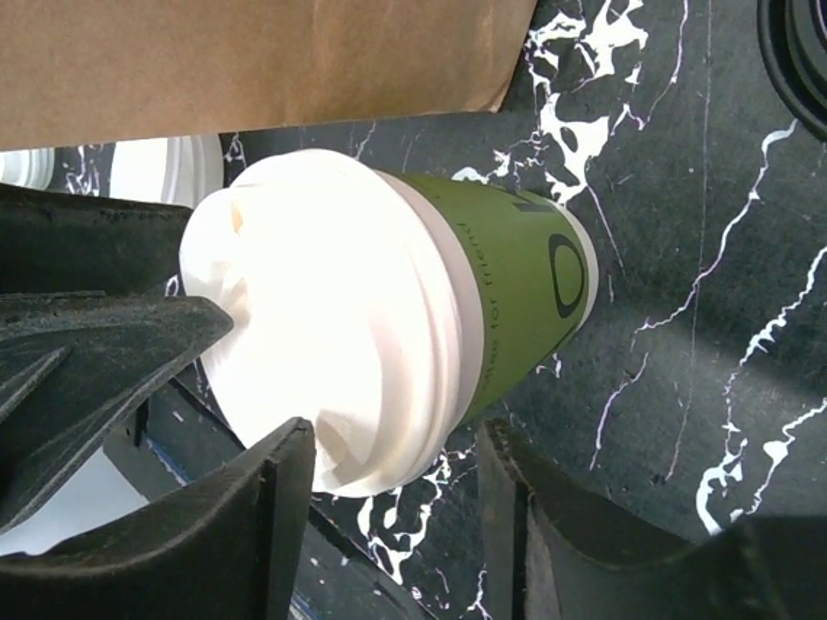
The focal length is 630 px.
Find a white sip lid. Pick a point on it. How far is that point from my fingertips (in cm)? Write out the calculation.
Where the fingertips would meet: pixel (390, 429), depth ~ 14.9 cm
White sip lid: pixel (305, 253), depth ~ 13.9 cm
Forward = object depth - fingertip depth = 13.9 - 14.9 = -1.0 cm
Right of the fingertips ~ -1.8 cm
Down from the fingertips ~ -4.0 cm
Distance = sqrt(forward**2 + right**2 + down**2) = sqrt((-1.0)**2 + (-1.8)**2 + (-4.0)**2) = 4.5 cm
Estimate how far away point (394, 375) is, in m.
0.135
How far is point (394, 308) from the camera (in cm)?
13.2
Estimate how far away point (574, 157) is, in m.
0.225
